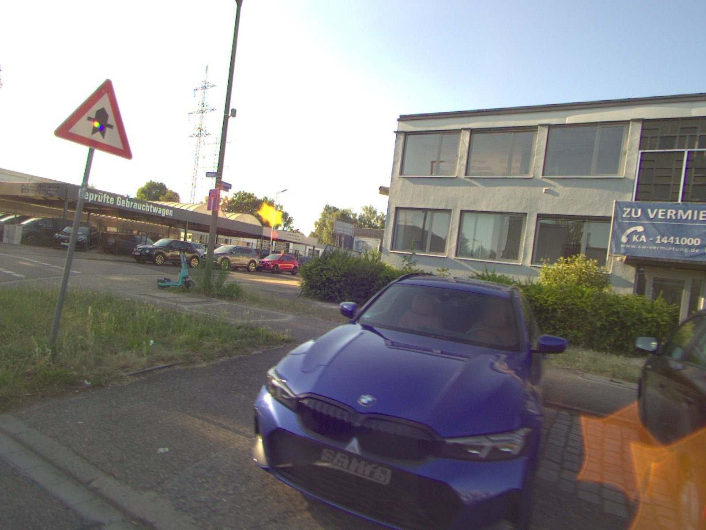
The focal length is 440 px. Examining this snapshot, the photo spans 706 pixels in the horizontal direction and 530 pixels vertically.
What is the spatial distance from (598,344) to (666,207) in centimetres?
681

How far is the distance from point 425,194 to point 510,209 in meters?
3.46

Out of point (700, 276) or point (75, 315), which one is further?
point (700, 276)

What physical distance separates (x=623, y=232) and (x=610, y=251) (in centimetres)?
70

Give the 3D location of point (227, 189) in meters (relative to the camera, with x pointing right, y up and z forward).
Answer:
(-3.72, 2.13, 12.73)

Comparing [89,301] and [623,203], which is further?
[623,203]

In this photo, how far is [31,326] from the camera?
5650 mm

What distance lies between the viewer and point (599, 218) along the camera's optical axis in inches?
607

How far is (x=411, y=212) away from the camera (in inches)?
745

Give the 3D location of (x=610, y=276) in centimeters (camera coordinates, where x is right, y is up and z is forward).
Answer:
(863, -39, 1503)

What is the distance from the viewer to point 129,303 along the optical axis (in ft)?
29.1

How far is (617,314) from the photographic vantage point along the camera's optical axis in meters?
10.4

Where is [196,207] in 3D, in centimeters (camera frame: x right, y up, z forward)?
(-1402, 488, 3834)

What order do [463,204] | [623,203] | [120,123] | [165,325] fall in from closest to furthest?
[120,123] → [165,325] → [623,203] → [463,204]

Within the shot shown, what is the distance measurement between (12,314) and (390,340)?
5.48 meters

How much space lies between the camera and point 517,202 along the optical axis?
16.6 meters

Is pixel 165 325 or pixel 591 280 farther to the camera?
pixel 591 280

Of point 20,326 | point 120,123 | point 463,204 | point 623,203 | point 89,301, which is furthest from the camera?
point 463,204

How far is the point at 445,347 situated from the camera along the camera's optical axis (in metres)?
3.20

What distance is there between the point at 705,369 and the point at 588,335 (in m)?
8.60

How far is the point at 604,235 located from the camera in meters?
18.7

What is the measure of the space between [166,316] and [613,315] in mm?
9808

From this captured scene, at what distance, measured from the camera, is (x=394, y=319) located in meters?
4.56
